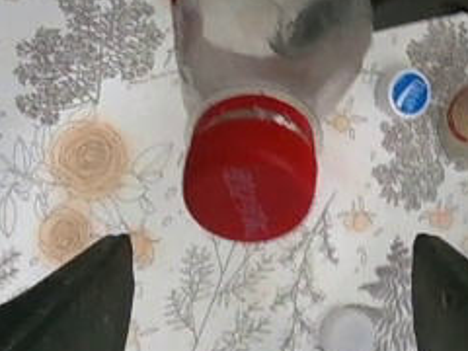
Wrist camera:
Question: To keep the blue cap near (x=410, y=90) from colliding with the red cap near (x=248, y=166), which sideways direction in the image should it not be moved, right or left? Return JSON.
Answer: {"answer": "left"}

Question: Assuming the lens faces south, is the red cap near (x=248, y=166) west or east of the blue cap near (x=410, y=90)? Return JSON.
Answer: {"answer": "east"}

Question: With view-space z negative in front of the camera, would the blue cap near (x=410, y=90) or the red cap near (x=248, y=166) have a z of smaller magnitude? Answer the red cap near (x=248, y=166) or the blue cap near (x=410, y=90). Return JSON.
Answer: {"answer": "the red cap"}

